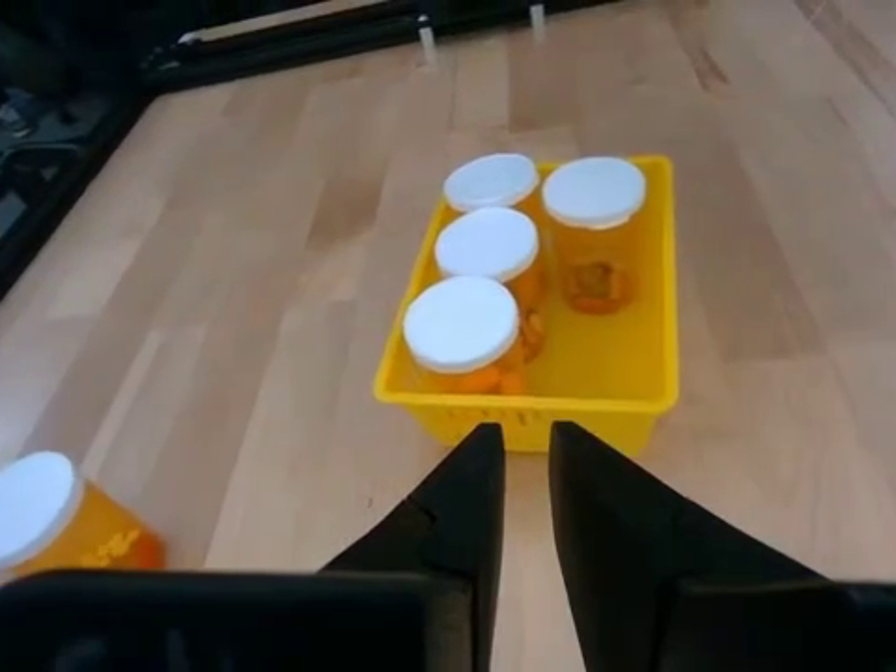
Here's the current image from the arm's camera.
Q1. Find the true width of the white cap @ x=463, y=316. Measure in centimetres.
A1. approx. 4.5 cm

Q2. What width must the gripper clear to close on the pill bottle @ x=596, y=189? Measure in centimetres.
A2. approx. 3.9 cm

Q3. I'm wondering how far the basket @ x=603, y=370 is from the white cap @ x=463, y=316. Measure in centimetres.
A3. approx. 8.4 cm

